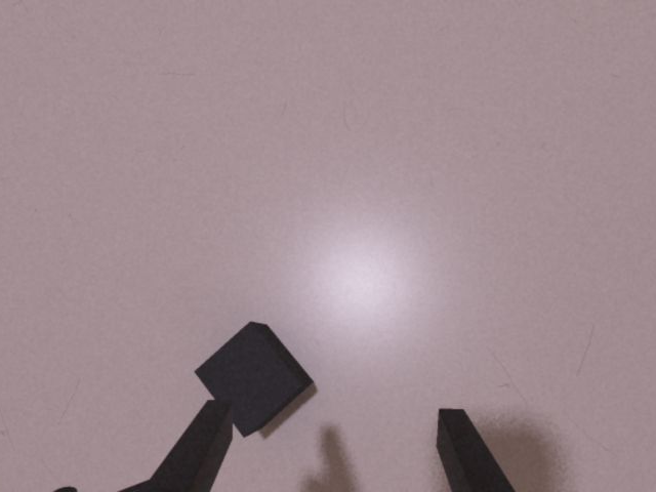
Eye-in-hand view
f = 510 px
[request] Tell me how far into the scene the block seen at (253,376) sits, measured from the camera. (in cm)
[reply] 24.0cm
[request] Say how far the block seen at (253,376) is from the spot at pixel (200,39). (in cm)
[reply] 20.8cm
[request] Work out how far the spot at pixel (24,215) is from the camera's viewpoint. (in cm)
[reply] 31.1cm
